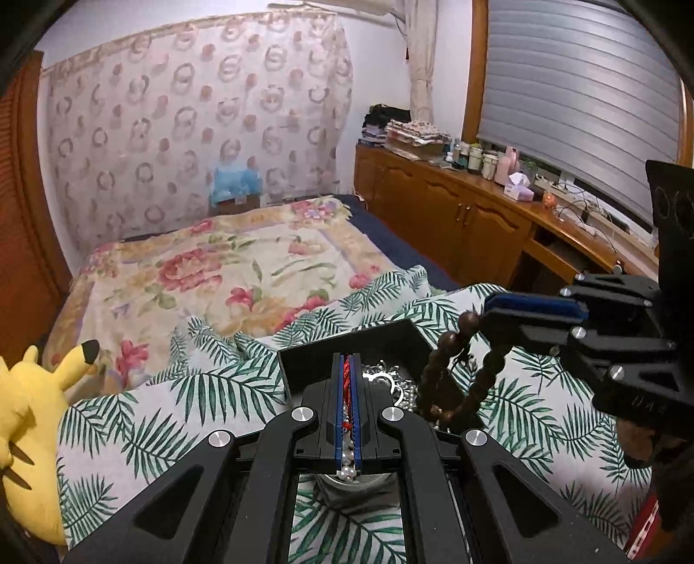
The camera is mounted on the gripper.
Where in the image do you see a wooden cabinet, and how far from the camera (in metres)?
(477,216), 1.203 meters

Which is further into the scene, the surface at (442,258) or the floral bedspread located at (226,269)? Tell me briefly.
The surface at (442,258), by depth.

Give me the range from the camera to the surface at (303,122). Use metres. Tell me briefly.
1.611 meters.

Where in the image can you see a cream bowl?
I'd need a view that shows the cream bowl, and this one doesn't.

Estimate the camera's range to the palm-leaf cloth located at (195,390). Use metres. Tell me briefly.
Maybe 0.227 meters.

